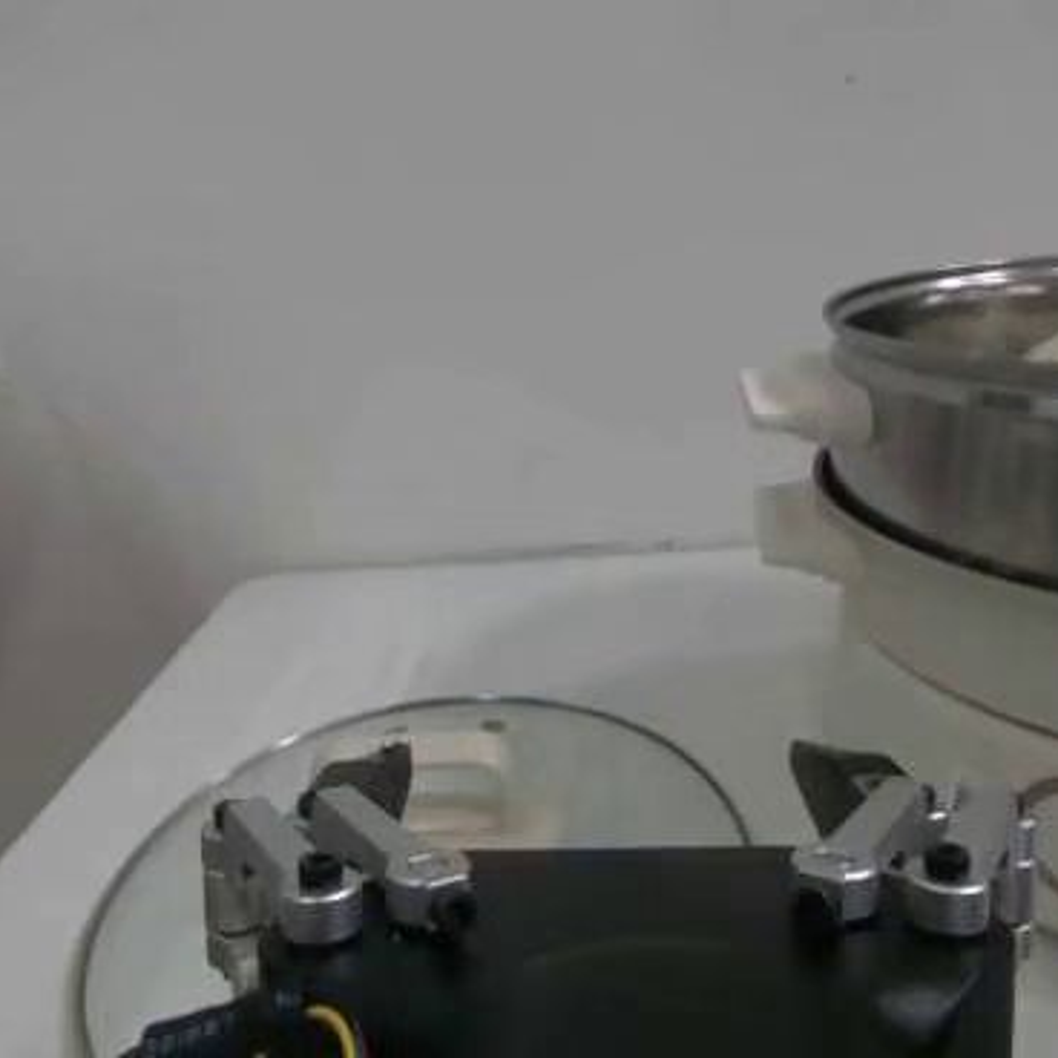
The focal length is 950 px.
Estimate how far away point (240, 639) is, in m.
0.684
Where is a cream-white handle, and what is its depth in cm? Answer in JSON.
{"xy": [806, 401], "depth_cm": 37.0}
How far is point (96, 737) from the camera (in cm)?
84.9
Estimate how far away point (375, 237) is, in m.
0.681
